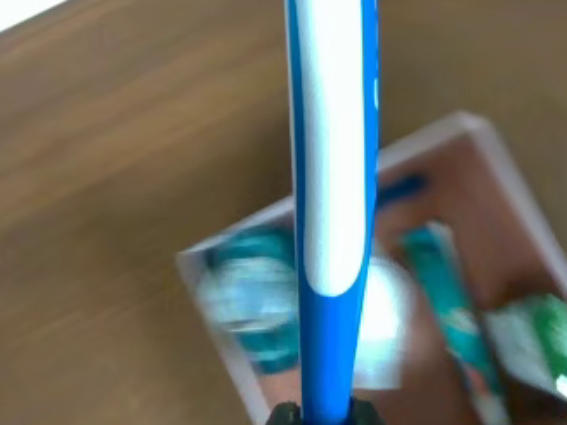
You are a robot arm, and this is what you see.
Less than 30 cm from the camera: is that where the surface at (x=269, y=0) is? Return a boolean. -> False
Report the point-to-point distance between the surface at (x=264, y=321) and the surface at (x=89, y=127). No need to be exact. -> 27 cm
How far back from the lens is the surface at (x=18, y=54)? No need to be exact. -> 47 cm
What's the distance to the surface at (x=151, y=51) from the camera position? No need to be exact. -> 46 cm
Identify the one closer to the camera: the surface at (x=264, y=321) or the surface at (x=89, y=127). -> The surface at (x=264, y=321)
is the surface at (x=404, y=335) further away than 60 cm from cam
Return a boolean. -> False
